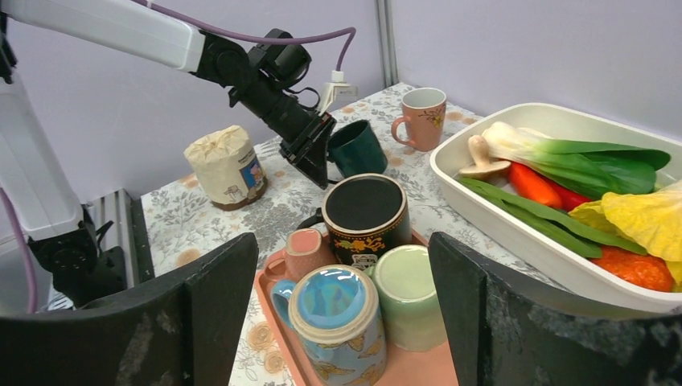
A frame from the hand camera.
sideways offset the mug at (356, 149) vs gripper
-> Right: 20 millimeters.
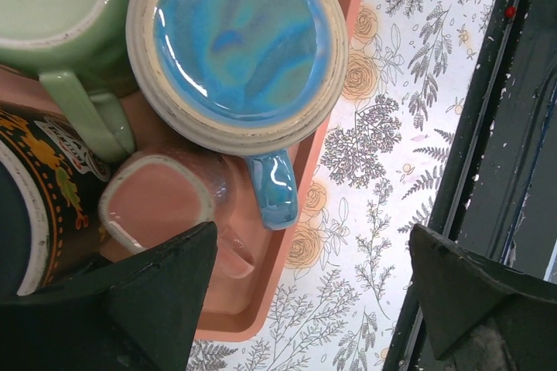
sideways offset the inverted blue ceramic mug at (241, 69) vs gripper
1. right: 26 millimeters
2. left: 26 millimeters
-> 2
